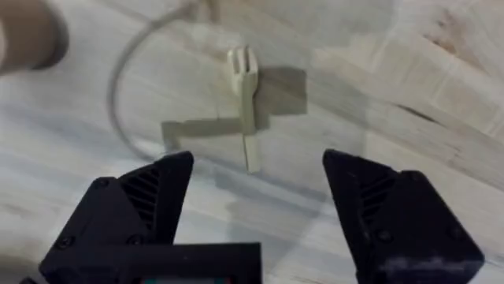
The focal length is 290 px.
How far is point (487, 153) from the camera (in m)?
0.302
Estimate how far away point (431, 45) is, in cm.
24.9
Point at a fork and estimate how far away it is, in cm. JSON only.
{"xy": [242, 59], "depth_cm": 23.3}
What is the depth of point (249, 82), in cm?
23.9
